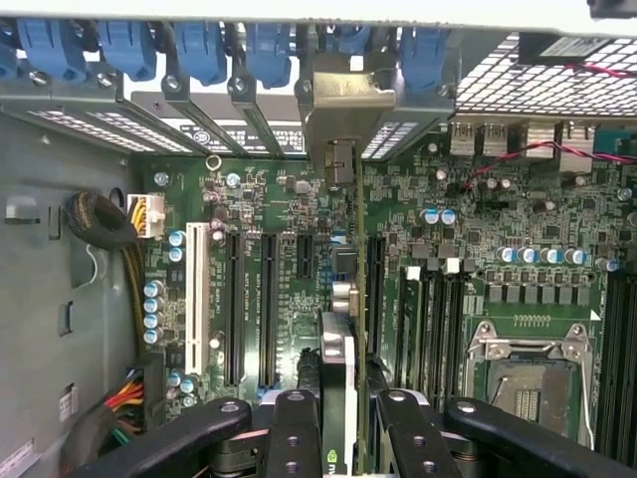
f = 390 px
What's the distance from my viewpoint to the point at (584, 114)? around 187 mm
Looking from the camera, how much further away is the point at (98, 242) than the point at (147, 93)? around 48 mm
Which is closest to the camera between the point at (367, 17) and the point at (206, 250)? the point at (367, 17)
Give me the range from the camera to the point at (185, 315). around 231 mm
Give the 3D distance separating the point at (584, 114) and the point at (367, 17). around 163 mm
